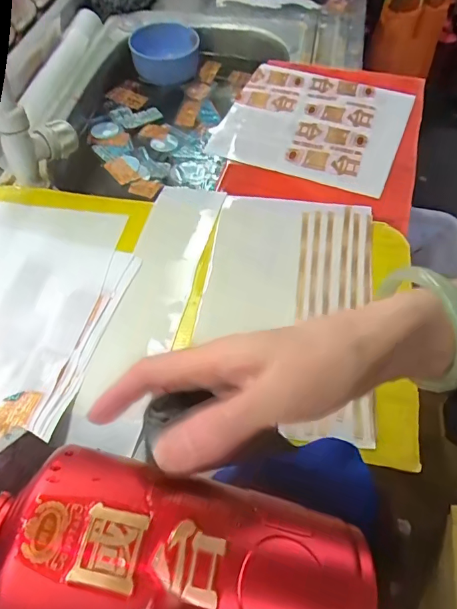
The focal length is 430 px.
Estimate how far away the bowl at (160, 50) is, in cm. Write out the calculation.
Edge pixels: (128, 45), (199, 45)
Actual size ≈ 11.6 cm
Size in pixels = 199 - 128 = 71 px
Distance from the camera = focal length · actual size / size in pixels = 430 · 11.6 / 71 = 70.3 cm
